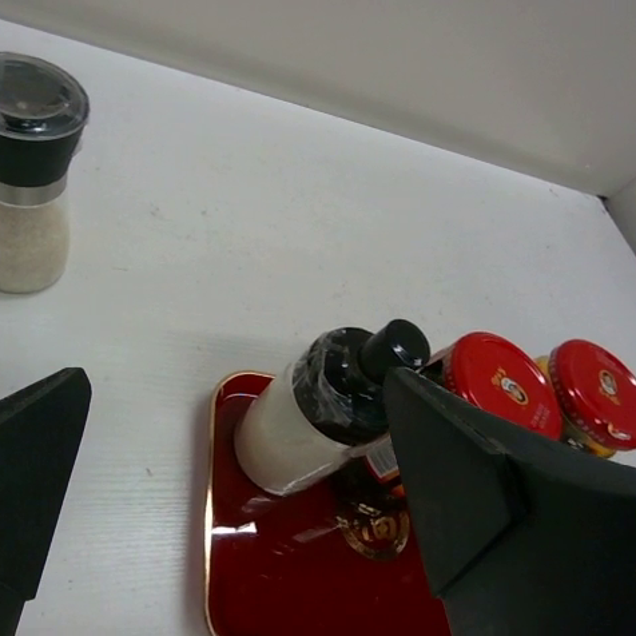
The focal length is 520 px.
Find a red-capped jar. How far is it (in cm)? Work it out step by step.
Location: (609, 418)
Endpoints: (581, 339), (616, 450)
Size in the image = sqrt((616 - 581)^2 + (450 - 339)^2) = 116 px
Physical size: about 6.4 cm
Distance from the camera = focal length * physical size / size in the image = 520 * 6.4 / 116 = 28.7 cm
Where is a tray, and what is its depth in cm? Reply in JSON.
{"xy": [301, 565], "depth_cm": 30.8}
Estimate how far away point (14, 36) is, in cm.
47.1
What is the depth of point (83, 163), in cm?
41.8
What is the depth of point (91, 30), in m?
0.519
